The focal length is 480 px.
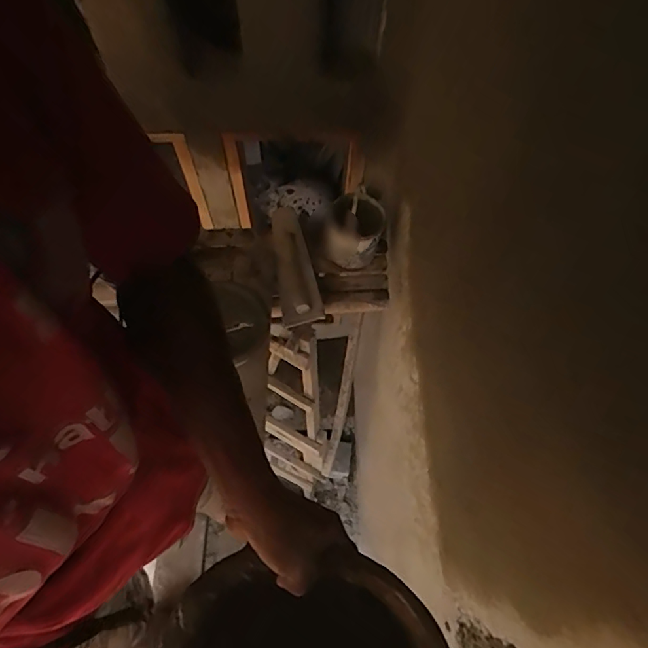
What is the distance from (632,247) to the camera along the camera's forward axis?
0.89m

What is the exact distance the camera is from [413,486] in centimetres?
148.9

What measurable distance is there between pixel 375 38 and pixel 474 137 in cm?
42.1

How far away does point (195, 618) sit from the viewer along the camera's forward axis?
40.6cm

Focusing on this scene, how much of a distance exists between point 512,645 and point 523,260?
113.0 cm

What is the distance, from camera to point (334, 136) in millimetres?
1734

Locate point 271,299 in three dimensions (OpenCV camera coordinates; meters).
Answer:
(-0.187, -0.087, 1.709)

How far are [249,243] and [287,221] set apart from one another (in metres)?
0.17

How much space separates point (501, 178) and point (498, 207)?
12.5cm

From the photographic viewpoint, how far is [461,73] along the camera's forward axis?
1268 millimetres

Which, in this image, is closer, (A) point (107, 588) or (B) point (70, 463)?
(B) point (70, 463)

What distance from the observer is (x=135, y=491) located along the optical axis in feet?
1.54

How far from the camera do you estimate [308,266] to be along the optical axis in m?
1.71

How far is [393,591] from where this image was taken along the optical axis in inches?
15.32

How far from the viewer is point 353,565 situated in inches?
15.85

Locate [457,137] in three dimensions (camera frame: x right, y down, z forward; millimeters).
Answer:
(409, -568, 1467)

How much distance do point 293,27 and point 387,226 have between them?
737mm

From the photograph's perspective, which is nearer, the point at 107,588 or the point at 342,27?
the point at 107,588

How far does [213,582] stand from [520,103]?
123.8cm

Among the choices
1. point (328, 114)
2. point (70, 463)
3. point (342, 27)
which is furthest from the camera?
point (328, 114)

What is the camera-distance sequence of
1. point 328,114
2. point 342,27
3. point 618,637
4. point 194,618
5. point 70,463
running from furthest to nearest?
point 328,114, point 342,27, point 618,637, point 194,618, point 70,463

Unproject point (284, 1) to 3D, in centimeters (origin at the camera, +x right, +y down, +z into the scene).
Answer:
(-11.5, -93.7, 139.7)

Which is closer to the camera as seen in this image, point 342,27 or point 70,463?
point 70,463
